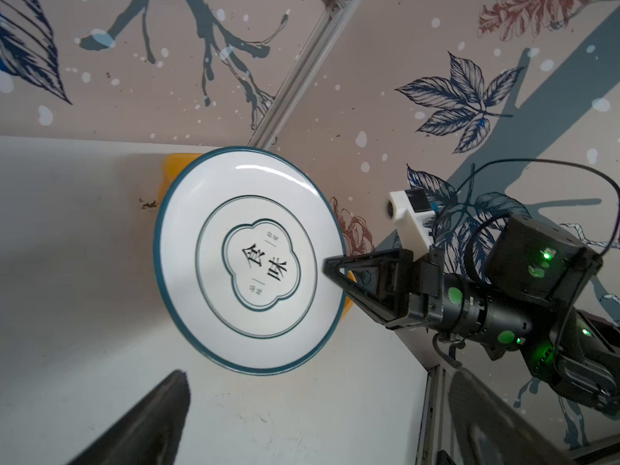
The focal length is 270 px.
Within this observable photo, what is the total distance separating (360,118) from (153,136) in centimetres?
44.6

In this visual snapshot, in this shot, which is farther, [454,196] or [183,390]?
[454,196]

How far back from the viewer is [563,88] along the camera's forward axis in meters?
0.445

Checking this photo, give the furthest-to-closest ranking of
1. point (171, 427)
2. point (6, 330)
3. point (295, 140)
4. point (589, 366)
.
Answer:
1. point (295, 140)
2. point (6, 330)
3. point (589, 366)
4. point (171, 427)

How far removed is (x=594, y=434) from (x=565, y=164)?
20.63 inches

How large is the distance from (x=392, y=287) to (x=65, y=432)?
305mm

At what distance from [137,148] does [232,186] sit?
379 millimetres

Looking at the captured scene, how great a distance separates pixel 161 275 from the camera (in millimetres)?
174

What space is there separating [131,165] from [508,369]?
2.805 ft

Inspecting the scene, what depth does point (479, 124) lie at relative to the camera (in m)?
0.516

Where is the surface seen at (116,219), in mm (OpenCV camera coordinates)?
(-270, -17, 388)

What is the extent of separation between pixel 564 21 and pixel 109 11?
694 mm

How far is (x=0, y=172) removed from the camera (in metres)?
0.335

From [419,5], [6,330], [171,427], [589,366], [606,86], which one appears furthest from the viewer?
[419,5]

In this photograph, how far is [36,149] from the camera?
1.252ft

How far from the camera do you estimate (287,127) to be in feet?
2.439

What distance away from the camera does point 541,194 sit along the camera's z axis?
19.35 inches

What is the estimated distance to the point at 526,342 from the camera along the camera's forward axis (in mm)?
258

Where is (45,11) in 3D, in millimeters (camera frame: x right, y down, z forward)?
(-313, -245, 326)

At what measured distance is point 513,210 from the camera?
520 mm

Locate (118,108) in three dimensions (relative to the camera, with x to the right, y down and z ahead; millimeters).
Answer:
(-322, -195, 464)

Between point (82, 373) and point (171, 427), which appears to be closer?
point (171, 427)

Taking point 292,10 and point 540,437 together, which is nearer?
point 540,437
